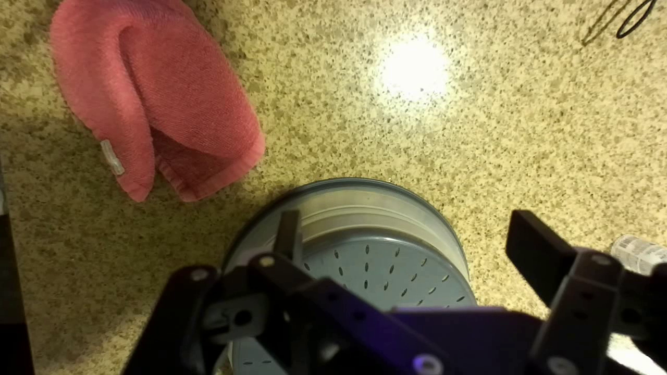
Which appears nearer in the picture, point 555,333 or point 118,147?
point 555,333

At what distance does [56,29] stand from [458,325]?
29.0cm

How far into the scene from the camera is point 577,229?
1.358 ft

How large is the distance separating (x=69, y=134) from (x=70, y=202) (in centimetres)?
6.0

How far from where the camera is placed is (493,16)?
0.351 m

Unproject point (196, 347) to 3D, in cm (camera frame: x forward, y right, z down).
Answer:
(8.4, -3.1, 3.5)

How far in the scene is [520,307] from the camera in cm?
42.6

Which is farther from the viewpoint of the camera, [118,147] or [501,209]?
[501,209]

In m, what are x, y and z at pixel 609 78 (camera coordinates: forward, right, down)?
(0.380, 0.273, -0.110)

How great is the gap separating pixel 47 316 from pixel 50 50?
23.8cm

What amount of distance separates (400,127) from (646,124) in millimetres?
264

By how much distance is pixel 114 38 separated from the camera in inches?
9.22

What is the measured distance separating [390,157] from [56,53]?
270mm

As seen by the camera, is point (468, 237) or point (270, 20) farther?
point (468, 237)

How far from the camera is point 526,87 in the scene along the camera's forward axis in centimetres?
37.1

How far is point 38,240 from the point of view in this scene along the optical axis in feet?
1.115

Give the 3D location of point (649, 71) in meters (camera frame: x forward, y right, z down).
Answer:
(0.385, 0.315, -0.118)

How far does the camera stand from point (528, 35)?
14.18 inches

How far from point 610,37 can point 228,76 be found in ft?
1.192

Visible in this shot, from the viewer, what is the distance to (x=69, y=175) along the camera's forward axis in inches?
13.06

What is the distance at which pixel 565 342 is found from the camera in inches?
2.97

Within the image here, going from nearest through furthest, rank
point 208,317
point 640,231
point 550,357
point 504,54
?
point 550,357 < point 208,317 < point 504,54 < point 640,231

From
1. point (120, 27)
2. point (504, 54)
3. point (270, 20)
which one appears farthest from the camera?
point (504, 54)
